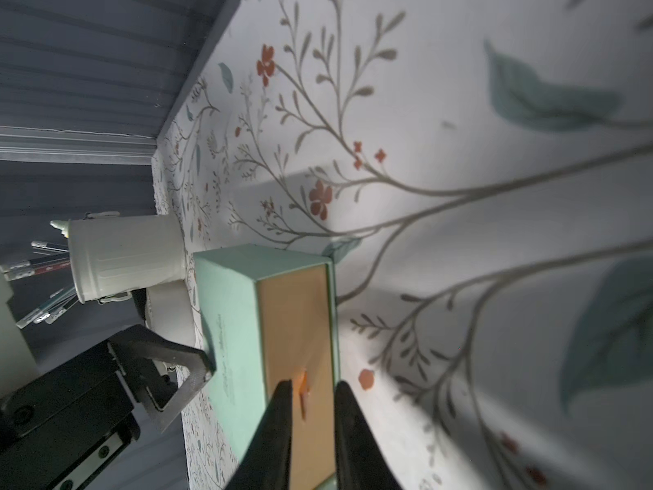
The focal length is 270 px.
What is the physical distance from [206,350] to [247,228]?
0.073 m

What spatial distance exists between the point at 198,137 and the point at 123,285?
20.1cm

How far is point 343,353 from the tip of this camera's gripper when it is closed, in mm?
23

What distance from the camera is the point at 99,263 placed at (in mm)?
294

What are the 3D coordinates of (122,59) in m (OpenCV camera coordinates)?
(-0.214, -0.182, 0.275)

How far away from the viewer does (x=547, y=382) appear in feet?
0.199

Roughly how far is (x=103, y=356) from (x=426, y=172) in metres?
0.204

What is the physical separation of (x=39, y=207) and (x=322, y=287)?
646mm

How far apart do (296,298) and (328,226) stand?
3.0 cm

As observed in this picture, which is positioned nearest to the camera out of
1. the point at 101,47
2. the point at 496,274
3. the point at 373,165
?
the point at 496,274

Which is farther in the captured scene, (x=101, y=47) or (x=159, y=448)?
(x=159, y=448)

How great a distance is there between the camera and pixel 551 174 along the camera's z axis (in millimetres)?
55

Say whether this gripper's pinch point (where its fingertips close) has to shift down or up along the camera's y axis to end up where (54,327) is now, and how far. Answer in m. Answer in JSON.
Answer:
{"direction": "down", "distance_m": 0.101}

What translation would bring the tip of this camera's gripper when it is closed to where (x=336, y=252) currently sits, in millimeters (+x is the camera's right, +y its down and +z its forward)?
(7, -46, 15)

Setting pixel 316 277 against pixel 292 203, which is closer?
pixel 316 277

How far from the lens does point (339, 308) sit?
0.114 m

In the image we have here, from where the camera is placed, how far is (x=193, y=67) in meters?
0.291

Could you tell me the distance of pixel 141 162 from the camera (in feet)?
1.845

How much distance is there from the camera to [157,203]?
500mm

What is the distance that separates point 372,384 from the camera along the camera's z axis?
104mm

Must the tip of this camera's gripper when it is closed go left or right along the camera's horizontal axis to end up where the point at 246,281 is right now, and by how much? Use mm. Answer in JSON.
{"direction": "left", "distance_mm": 25}

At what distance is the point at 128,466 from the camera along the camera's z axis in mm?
599

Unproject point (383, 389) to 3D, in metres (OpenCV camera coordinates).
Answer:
(0.020, 0.048, 0.100)

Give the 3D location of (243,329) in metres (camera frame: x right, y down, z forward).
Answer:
(-0.032, 0.030, 0.104)

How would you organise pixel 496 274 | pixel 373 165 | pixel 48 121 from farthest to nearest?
pixel 48 121, pixel 373 165, pixel 496 274

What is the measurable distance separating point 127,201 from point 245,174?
0.534 meters

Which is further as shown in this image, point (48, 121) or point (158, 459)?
point (158, 459)
